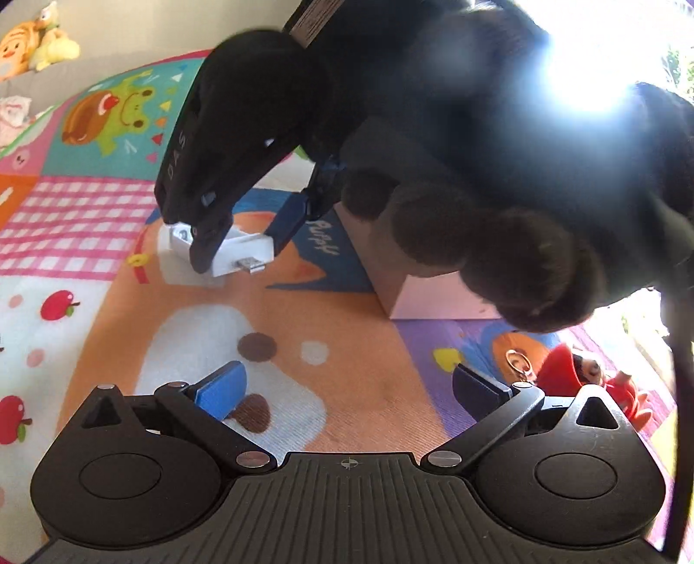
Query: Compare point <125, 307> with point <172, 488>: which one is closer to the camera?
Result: Looking at point <125, 307> and point <172, 488>, what sits nearer the lens is point <172, 488>.
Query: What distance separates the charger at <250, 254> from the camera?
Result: The charger at <250, 254> has a depth from the camera of 19.5 centimetres.
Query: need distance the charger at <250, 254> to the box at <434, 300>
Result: The charger at <250, 254> and the box at <434, 300> are 12.5 centimetres apart.
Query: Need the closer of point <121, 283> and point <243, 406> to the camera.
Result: Point <121, 283> and point <243, 406> differ in depth, and the closer of them is point <243, 406>.
